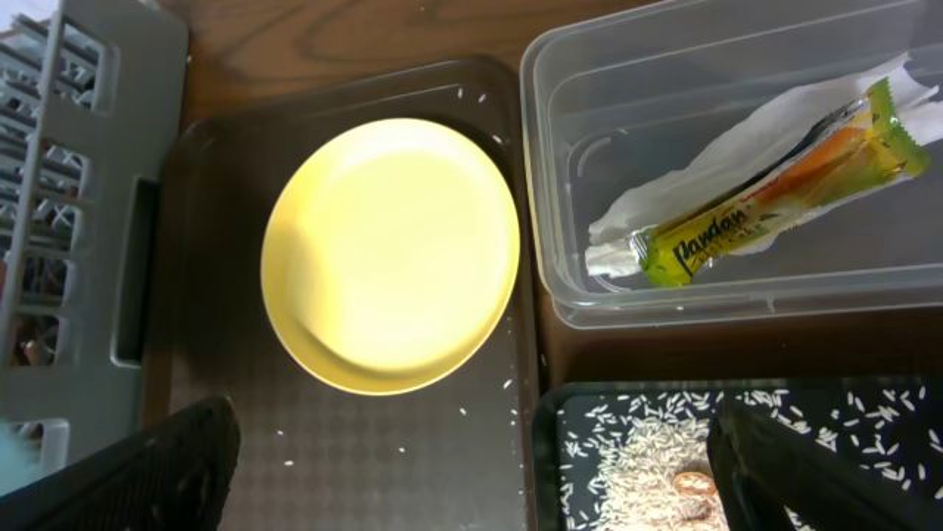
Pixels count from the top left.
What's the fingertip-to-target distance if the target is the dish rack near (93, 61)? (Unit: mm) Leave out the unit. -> 436
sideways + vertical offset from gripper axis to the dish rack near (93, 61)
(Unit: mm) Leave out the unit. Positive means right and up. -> [-289, 61]
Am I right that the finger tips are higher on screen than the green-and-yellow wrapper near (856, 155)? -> no
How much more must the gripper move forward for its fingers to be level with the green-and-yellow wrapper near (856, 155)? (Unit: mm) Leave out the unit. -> 154
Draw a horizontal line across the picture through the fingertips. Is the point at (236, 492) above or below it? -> below
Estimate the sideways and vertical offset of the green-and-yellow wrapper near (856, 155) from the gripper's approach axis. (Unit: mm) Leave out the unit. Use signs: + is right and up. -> [183, 25]
